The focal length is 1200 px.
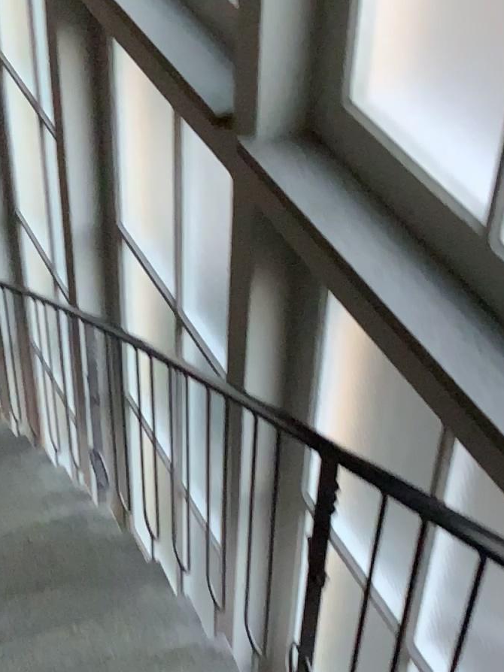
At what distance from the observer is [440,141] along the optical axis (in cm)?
262

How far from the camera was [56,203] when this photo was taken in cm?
491

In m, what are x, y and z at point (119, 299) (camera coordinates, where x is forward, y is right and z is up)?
(4.67, -0.52, 0.14)

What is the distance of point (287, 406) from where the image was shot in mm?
3384

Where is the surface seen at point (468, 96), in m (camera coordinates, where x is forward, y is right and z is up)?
(2.45, 0.43, 0.47)

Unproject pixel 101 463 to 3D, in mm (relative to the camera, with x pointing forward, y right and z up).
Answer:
(4753, -601, -508)

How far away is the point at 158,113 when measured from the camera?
4.76 metres

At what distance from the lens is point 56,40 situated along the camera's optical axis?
4.57m

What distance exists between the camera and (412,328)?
2.49 metres

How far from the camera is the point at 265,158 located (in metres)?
3.01

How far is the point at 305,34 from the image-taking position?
2.87m

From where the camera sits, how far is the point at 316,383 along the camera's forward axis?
3281 millimetres
